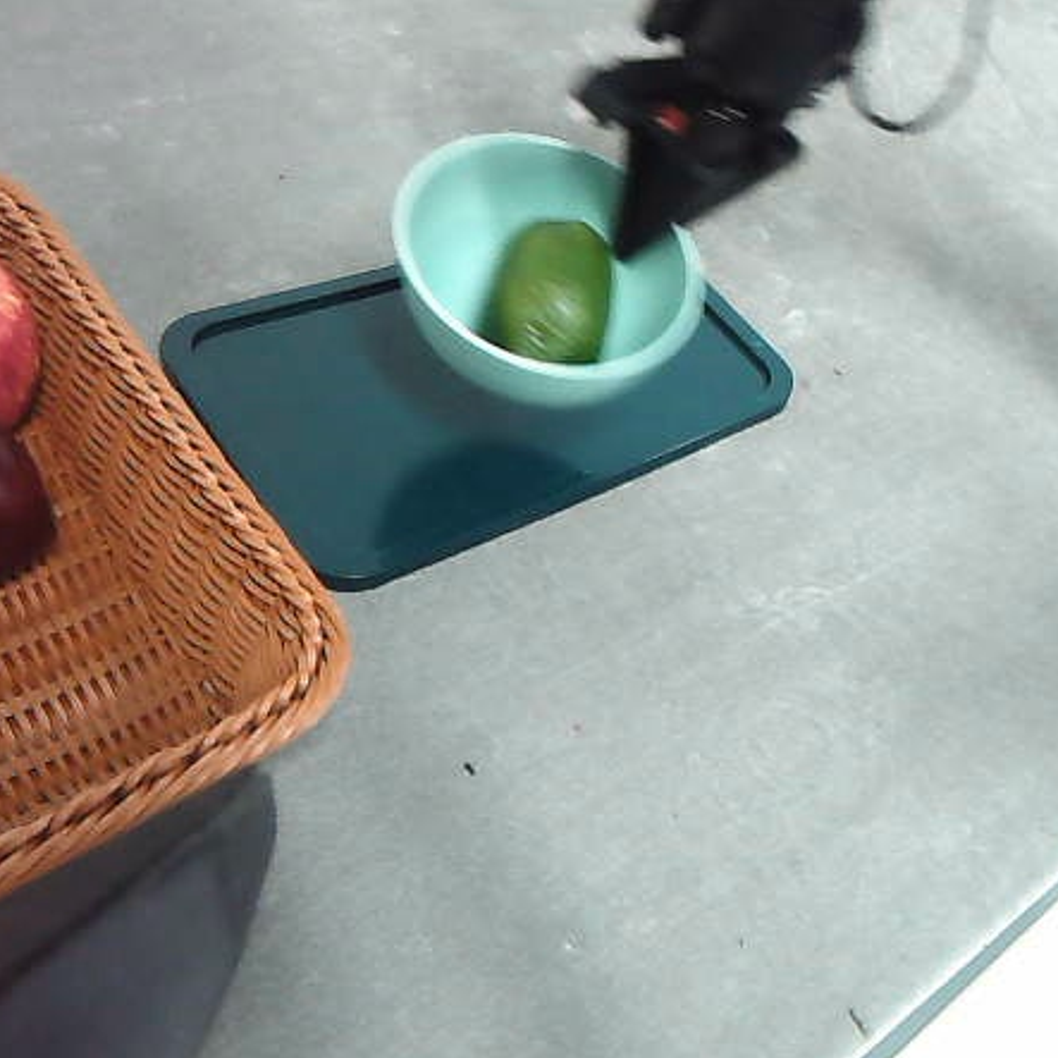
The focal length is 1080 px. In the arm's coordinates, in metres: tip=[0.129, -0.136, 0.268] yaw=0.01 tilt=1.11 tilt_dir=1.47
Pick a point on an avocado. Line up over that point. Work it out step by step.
Avocado: pixel (555, 290)
Spot straight below the gripper: below the picture
Error right in the picture ≈ -0.018 m
Error up in the picture ≈ 0.320 m
Picture right, in the arm's axes = (cos(yaw), sin(yaw)) = (cos(0.01), sin(0.01)) = (1.000, 0.010)
Picture up, in the arm's axes = (-sin(yaw), cos(yaw)) = (-0.010, 1.000)
Move = error right * picture right + error up * picture up = -0.018 * (1.000, 0.010) + 0.320 * (-0.010, 1.000) = (-0.021, 0.320) m
Target = tip + move = (0.129, -0.136) + (-0.021, 0.320) = (0.108, 0.184) m
Length of the move = sqrt((-0.021)^2 + 0.320^2) = 0.321 m
Lined up already (within 0.02 m)? 0.321 >= 0.02, so no
